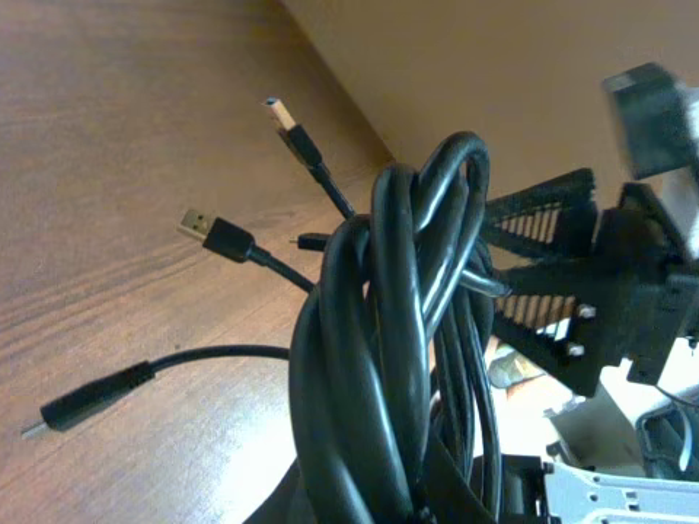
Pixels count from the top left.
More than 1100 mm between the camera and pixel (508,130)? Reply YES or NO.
NO

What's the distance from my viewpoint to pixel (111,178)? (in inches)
Roughly 18.0 in.

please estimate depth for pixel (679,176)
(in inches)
The depth is 8.1 in.

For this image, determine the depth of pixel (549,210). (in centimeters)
It's about 27.0 cm away.

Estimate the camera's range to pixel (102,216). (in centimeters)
43.2 cm or so.

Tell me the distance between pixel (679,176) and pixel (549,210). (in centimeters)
Around 7.3 cm.

